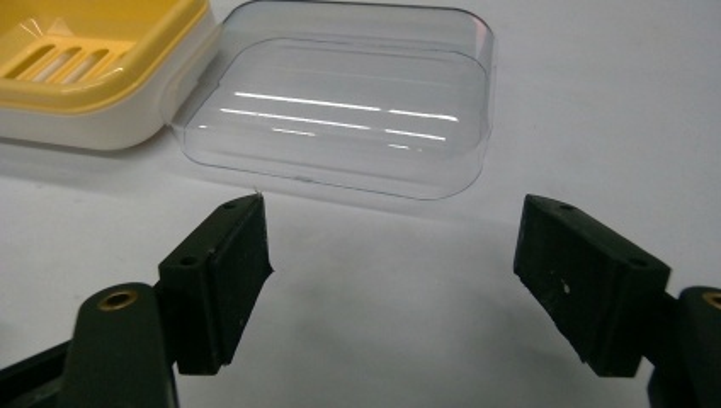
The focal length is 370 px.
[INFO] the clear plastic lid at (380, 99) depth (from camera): 6.6 inches.
